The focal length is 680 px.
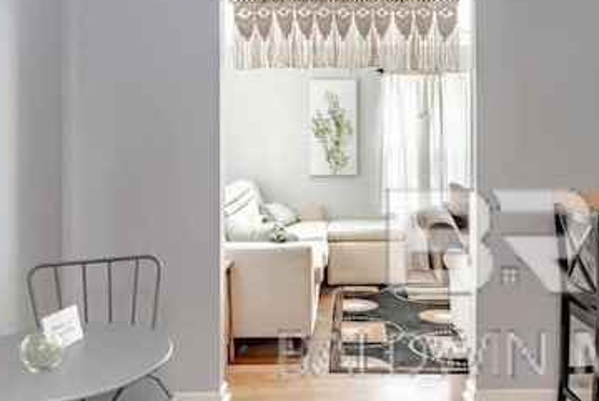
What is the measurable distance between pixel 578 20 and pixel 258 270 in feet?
7.80

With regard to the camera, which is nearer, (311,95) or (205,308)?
(205,308)

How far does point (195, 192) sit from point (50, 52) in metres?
0.95

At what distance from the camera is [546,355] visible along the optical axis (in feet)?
11.3

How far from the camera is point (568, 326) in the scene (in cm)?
319

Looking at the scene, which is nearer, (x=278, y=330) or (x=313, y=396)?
(x=313, y=396)

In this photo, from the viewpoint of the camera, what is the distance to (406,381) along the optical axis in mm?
3766

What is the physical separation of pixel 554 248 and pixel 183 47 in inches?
83.0

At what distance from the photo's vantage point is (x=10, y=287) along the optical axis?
2902 mm

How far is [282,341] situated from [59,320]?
2442 mm

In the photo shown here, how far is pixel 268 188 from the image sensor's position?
7.19 m

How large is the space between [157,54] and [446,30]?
1.95m

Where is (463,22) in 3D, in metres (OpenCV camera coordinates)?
(1.13, -1.23, 4.57)

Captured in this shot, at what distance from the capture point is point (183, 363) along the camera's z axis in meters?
3.50

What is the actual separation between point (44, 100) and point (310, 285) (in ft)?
6.71

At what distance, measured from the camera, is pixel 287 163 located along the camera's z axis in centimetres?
718

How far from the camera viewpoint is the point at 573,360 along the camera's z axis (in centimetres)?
343

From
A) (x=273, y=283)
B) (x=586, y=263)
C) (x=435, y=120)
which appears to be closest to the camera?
(x=586, y=263)

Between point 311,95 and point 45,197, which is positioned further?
point 311,95

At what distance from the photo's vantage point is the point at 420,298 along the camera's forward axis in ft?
18.4

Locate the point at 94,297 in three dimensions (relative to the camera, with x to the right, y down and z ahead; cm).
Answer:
(-102, 47, 348)

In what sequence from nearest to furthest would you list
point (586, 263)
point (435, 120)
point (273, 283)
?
1. point (586, 263)
2. point (273, 283)
3. point (435, 120)

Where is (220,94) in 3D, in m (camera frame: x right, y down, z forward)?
(-0.39, -0.53, 3.37)
